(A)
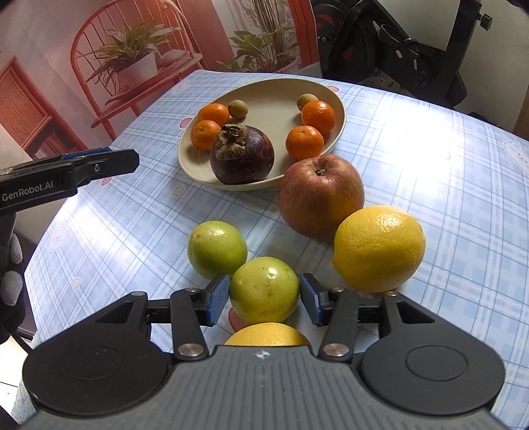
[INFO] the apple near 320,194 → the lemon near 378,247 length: 50 mm
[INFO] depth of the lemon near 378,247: 123 mm
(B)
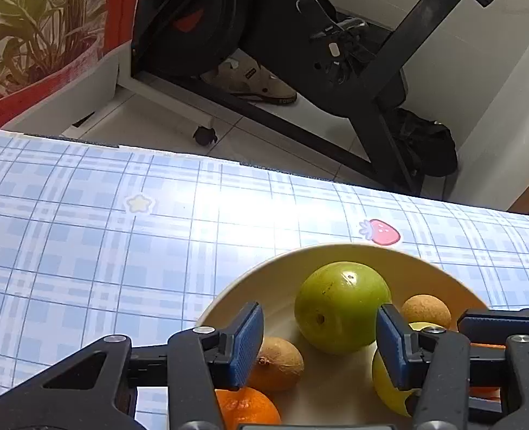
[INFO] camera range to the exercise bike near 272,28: 854 mm
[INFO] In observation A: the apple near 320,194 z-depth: 152 mm
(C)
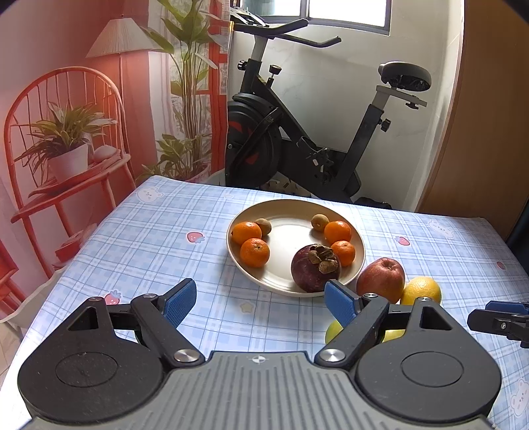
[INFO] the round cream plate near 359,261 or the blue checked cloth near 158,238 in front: The round cream plate
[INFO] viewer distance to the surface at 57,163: 518 mm
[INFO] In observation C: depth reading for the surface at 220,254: 340 mm
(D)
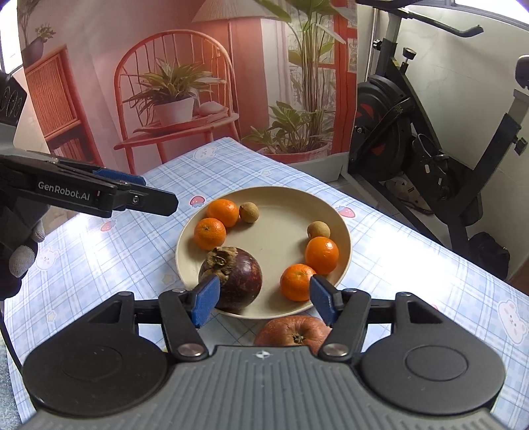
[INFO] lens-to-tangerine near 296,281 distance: 216 mm
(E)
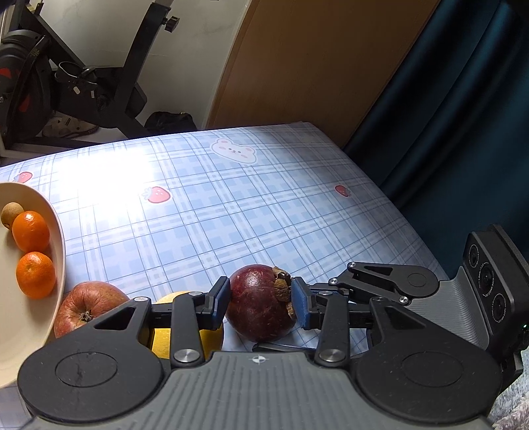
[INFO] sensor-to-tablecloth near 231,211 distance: 263 mm
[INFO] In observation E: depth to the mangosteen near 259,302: 144 mm
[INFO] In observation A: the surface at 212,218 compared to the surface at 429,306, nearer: The surface at 429,306
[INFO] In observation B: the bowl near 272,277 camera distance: 199 mm
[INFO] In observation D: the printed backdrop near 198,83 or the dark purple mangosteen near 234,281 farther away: The printed backdrop
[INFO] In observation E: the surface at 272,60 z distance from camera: 376 mm
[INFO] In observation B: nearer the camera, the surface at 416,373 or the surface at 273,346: The surface at 416,373
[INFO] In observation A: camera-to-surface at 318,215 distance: 157 mm
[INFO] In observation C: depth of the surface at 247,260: 303 mm
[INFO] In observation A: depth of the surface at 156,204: 268 mm
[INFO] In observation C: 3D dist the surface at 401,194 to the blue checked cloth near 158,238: 1230 mm
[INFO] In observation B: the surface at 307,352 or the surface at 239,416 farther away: The surface at 307,352
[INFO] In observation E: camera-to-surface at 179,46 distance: 788 mm
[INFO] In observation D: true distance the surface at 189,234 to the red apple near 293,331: 180 mm
